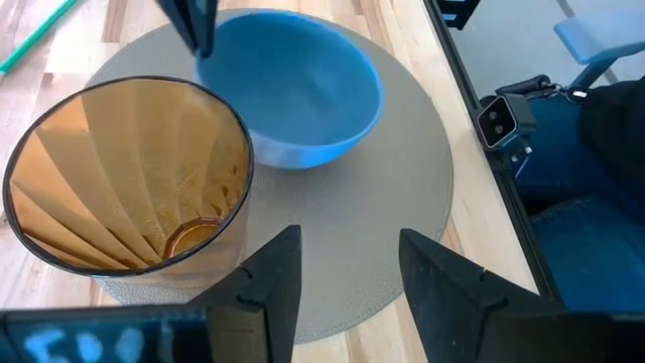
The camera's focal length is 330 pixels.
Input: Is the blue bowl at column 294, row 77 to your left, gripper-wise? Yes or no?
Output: Yes.
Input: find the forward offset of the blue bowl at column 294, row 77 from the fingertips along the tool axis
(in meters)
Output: Approximately 0.249 meters.
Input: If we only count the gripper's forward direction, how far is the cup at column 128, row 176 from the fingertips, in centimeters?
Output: Around 7.3 centimeters to go.
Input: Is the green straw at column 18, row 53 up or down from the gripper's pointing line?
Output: It's up.
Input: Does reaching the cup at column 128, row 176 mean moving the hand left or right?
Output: It's left for the cup at column 128, row 176.
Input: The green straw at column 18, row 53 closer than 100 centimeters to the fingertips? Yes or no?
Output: Yes.
